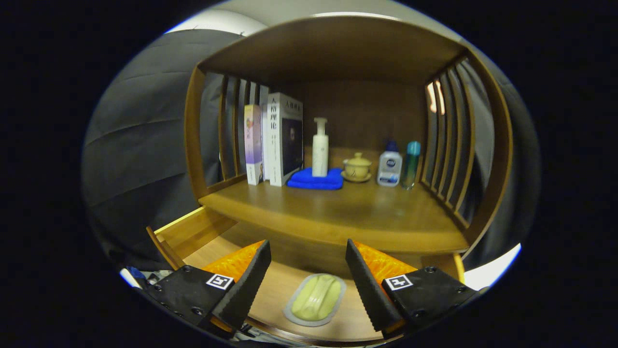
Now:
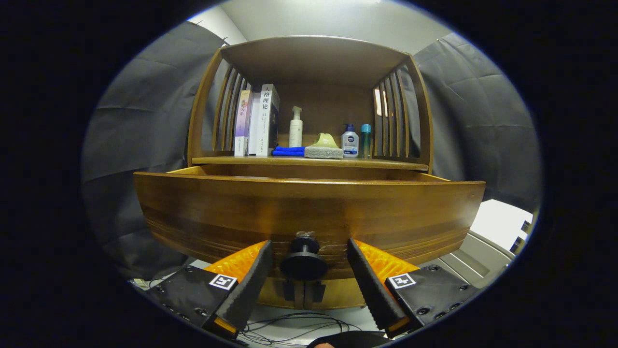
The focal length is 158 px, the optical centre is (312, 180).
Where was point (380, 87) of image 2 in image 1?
[435, 85]
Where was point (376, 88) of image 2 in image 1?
[430, 86]
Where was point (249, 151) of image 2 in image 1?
[265, 177]
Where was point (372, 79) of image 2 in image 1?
[423, 73]
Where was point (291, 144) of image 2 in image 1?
[314, 167]
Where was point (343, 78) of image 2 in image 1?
[381, 72]
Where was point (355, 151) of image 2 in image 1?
[395, 179]
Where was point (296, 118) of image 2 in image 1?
[320, 133]
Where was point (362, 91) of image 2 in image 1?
[410, 89]
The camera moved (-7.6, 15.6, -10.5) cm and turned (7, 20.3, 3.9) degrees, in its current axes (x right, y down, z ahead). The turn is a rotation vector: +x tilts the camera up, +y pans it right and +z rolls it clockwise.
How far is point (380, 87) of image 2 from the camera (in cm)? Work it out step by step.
In image 1: (435, 85)
Lens distortion: too large to triangulate
Depth ≈ 48.0 cm
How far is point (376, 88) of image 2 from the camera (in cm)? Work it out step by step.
In image 1: (430, 86)
Lens distortion: too large to triangulate
Depth ≈ 51.9 cm
